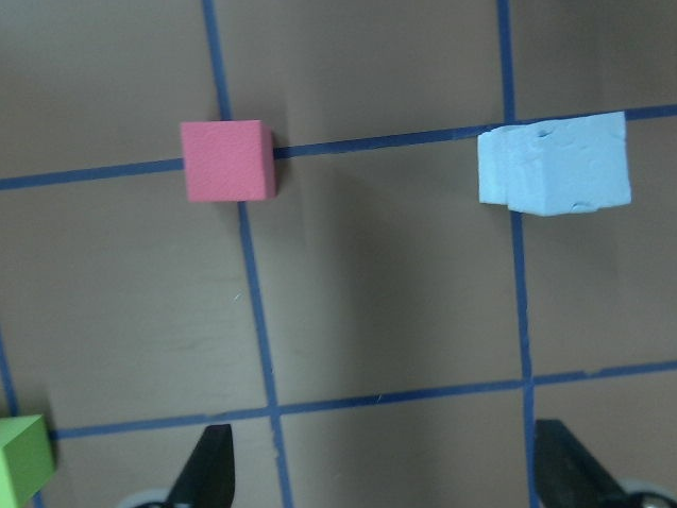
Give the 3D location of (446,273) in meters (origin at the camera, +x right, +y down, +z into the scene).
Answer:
(0.099, 0.018, 0.451)

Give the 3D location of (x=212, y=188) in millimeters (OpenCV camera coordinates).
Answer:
(-96, -50, 377)

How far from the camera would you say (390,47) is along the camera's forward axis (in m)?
0.423

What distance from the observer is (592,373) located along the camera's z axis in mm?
464

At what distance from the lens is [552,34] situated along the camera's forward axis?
0.423 m

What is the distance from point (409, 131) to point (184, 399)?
0.323 metres

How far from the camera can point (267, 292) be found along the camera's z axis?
17.78 inches

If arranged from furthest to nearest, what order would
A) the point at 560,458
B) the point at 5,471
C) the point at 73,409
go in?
the point at 73,409 → the point at 5,471 → the point at 560,458

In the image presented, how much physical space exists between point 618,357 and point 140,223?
1.504 ft

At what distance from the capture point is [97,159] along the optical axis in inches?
17.10

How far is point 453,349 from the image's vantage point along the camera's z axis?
1.510 feet

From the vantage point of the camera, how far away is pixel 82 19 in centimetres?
41.8

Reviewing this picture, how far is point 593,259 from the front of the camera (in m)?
0.450

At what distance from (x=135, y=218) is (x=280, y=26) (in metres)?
0.210

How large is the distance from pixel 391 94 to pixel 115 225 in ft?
0.890

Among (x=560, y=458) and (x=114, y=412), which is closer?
(x=560, y=458)

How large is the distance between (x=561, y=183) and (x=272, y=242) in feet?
0.796

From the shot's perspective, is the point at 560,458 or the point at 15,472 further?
the point at 15,472

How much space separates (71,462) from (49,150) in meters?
0.295

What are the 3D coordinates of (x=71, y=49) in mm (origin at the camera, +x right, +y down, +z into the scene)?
(-227, -175, 421)

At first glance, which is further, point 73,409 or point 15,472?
point 73,409

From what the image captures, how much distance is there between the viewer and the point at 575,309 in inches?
17.94

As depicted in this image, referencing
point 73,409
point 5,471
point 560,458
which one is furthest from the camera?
point 73,409
